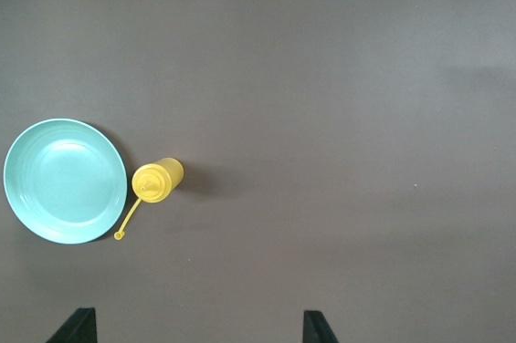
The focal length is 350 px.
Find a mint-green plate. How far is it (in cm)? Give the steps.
Location: (64, 174)
Endpoints: (65, 119), (65, 243)
Apparent span = 243 - 119 = 124 px
Actual span ≈ 19.8 cm
Distance from the camera = focal length * actual span / apparent span = 350 * 19.8 / 124 = 55.9 cm
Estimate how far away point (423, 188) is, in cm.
55.3
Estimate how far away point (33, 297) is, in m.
0.615
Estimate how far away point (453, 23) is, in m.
0.511
